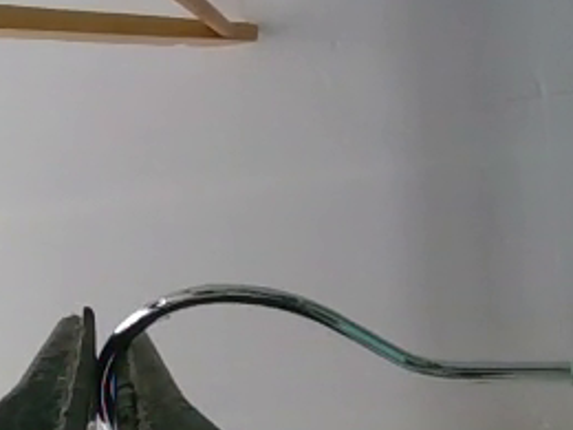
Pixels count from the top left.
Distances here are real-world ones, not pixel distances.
**Question:** Can you measure pixel column 217, row 120 to pixel column 1, row 146? No need to be exact.
**Answer:** roughly 15 cm

**Question:** From the camera, how far is pixel column 525, row 34? No need to be exact.
**Answer:** Approximately 50 cm.

**Question:** What's the distance from my viewpoint to pixel column 340, row 38? No need to be exact.
**Answer:** It's roughly 51 cm from the lens.

**Question:** Let me know the depth of pixel column 217, row 120. No need to be exact.
**Answer:** Estimated at 55 cm.

